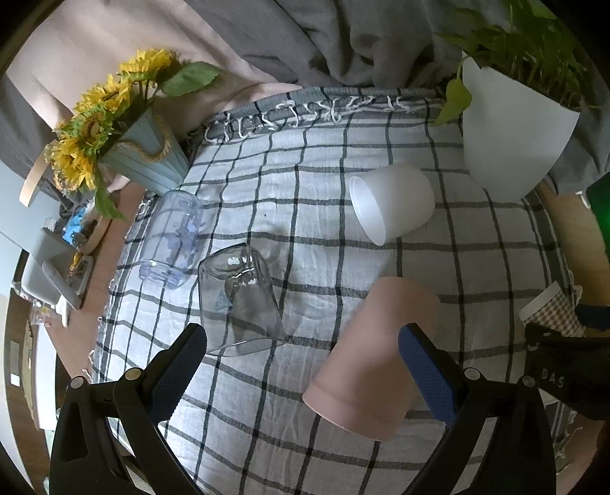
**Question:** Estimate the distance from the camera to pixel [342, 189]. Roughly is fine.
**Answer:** about 269 mm

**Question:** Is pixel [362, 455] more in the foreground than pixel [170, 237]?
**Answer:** yes

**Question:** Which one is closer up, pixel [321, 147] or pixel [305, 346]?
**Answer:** pixel [305, 346]

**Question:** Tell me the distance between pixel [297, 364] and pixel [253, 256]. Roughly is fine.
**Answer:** about 107 mm

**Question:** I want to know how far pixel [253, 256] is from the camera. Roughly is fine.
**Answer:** about 210 mm

